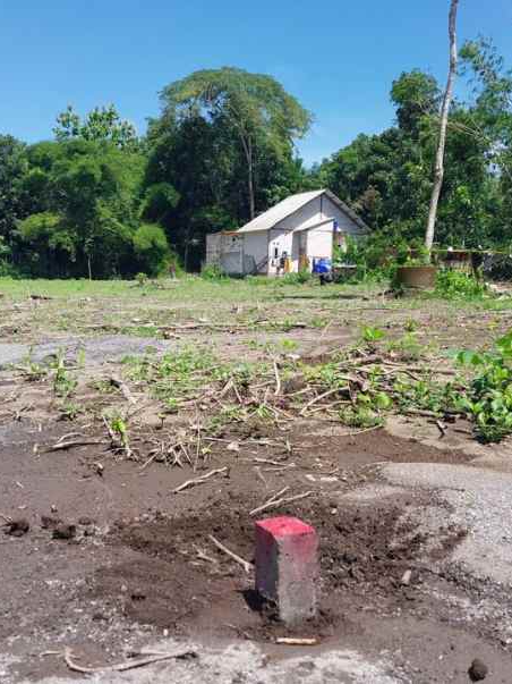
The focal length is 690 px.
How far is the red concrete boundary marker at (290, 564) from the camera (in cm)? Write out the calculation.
Edges: (287, 516), (287, 625)
Actual span parallel to the image plane ~ 37.3 cm
Span in the image = 625 - 516 = 109 px
Depth = focal length * actual span / span in the image = 690 * 37.3 / 109 = 236.1 cm
